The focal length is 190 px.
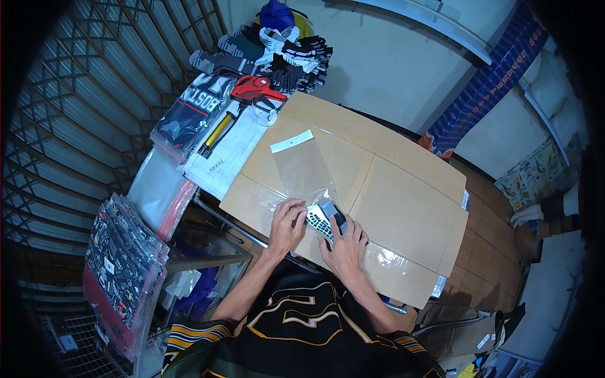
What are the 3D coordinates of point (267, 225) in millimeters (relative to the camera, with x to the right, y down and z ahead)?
(-92, 91, 552)

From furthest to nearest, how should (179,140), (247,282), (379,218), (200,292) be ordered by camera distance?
1. (200,292)
2. (179,140)
3. (379,218)
4. (247,282)

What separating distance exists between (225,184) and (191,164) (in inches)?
6.72

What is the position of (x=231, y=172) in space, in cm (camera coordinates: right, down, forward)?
(-22.2, -7.2, 60.9)

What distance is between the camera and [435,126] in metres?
1.201

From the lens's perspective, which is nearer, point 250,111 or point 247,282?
point 247,282

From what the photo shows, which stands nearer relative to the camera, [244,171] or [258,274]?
[258,274]

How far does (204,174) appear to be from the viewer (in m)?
0.605

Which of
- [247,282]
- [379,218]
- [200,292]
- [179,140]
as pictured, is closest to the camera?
[247,282]

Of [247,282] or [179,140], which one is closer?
[247,282]

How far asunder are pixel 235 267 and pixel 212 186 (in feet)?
3.124

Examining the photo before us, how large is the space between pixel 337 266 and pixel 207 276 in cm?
76.4

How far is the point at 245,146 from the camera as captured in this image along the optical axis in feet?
2.070

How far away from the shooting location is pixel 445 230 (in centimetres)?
50.5

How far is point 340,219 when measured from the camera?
0.524 meters

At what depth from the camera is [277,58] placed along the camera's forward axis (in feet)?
2.217

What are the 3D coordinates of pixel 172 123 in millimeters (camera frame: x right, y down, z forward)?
(-513, -284, 628)

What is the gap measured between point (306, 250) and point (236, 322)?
10.86 inches

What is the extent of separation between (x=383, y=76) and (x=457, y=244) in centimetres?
141.7

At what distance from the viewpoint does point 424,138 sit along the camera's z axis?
4.468ft

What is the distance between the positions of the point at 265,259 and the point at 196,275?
45.1 cm

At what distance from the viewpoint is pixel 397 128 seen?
1662mm

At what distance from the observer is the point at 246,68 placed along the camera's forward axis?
672 mm
